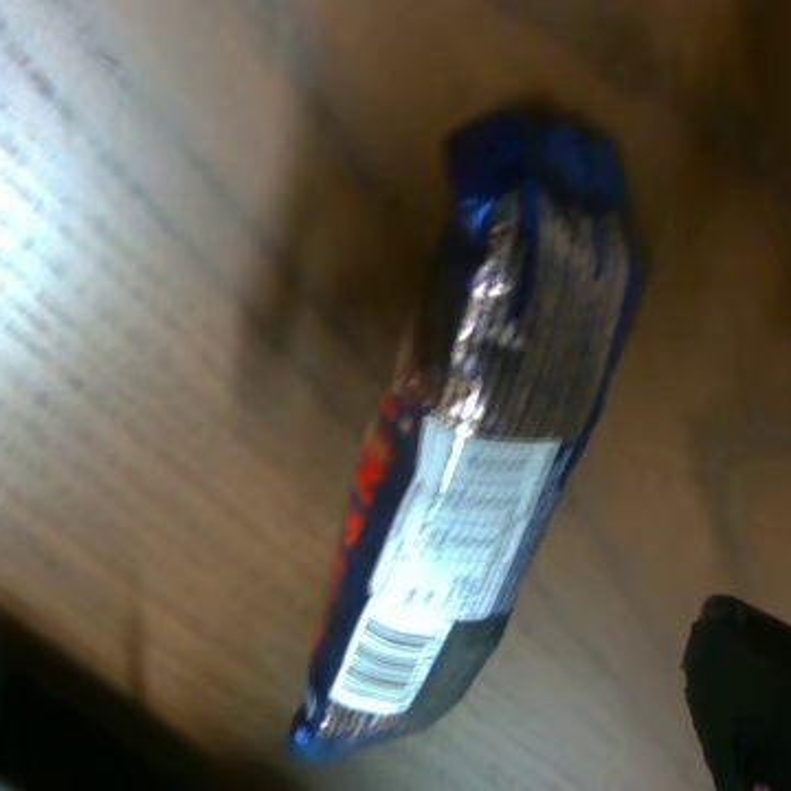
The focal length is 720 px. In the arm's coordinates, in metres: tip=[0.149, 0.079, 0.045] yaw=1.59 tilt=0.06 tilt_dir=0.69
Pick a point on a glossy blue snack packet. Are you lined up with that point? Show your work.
Glossy blue snack packet: pixel (491, 403)
Spot straight below the gripper: (326, 423)
Error right in the image ≈ 0.026 m
Error up in the image ≈ 0.020 m
Image right, in the arm's axes = (cos(yaw), sin(yaw)) = (cos(1.59), sin(1.59)) = (-0.019, 1.000)
Image up, in the arm's axes = (-sin(yaw), cos(yaw)) = (-1.000, -0.019)
Move = error right × image right + error up × image up = 0.026 × (-0.019, 1.000) + 0.020 × (-1.000, -0.019) = (-0.020, 0.026) m
Target = tip + move = (0.149, 0.079) + (-0.020, 0.026) = (0.129, 0.105) m
Distance to move = √((-0.020)² + 0.026²) = 0.033 m
Lined up (within 0.02 m)? 0.033 ≥ 0.02, so no
